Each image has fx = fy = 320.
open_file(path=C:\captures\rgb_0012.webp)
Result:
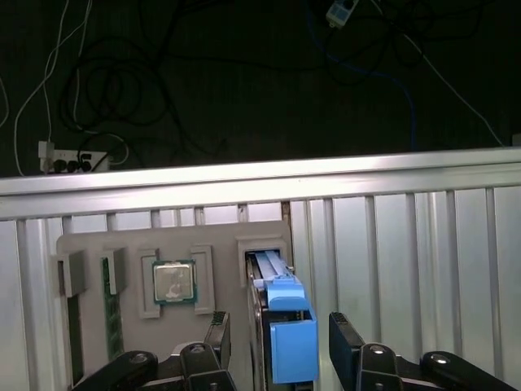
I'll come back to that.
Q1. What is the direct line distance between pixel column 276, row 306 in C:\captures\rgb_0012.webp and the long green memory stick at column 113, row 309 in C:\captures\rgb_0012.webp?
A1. 0.191 metres

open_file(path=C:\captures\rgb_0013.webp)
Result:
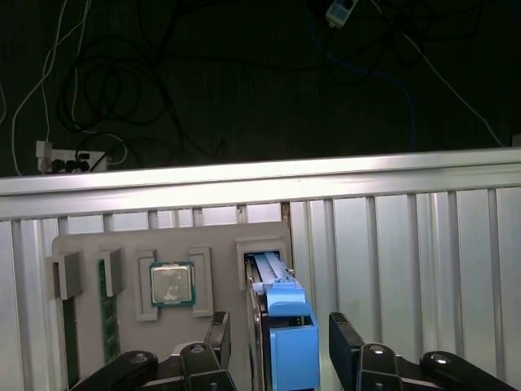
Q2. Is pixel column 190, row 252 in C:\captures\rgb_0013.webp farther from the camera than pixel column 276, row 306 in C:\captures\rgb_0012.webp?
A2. yes

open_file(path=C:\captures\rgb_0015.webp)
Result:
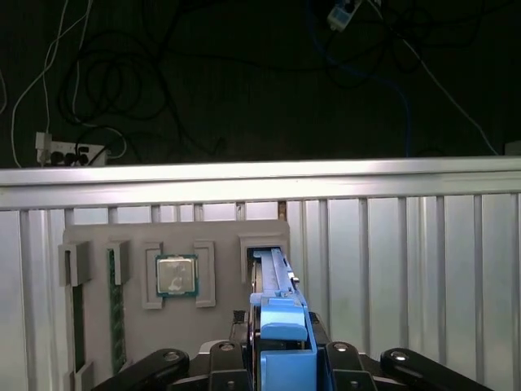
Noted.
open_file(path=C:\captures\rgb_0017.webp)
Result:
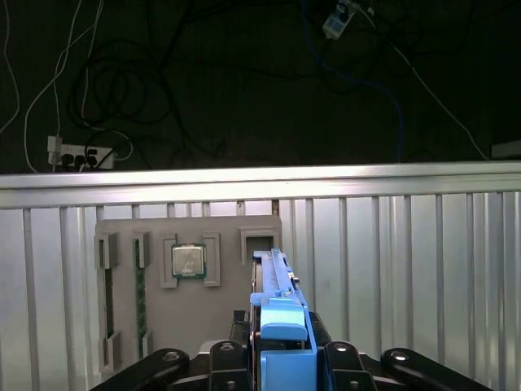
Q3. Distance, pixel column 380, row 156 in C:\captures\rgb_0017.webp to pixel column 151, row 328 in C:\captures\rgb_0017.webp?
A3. 1.107 metres

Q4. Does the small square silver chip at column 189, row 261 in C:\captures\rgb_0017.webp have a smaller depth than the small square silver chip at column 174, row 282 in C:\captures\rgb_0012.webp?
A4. no

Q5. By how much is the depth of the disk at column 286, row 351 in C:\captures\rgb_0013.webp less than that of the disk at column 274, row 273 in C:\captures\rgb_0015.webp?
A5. 0.060 metres

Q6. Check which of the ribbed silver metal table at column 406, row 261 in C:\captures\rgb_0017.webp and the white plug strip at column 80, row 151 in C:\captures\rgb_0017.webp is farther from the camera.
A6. the white plug strip

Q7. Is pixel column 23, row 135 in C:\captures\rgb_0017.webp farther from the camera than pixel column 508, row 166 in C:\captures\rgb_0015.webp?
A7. yes

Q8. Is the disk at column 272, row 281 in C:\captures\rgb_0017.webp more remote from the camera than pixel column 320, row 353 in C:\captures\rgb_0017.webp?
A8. yes

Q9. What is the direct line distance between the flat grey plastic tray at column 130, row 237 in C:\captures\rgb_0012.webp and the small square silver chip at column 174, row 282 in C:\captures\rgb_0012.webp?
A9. 0.057 metres

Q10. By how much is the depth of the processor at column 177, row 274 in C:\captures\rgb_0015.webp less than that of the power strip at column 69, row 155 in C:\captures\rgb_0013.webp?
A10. 0.802 metres

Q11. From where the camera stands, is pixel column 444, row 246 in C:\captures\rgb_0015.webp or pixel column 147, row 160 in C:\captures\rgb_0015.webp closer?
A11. pixel column 444, row 246 in C:\captures\rgb_0015.webp

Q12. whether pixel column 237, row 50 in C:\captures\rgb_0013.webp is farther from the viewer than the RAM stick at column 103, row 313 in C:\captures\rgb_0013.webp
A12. yes

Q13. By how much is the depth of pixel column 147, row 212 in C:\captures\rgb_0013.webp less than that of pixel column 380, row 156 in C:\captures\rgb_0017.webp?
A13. 0.957 metres

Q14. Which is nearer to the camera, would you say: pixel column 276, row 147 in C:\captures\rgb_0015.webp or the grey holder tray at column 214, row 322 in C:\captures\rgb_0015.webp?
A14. the grey holder tray at column 214, row 322 in C:\captures\rgb_0015.webp

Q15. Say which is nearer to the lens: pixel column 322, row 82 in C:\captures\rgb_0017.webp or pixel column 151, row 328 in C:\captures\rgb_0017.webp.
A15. pixel column 151, row 328 in C:\captures\rgb_0017.webp

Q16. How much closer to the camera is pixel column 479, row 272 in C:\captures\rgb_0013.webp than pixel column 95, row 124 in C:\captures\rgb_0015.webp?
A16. 0.797 metres

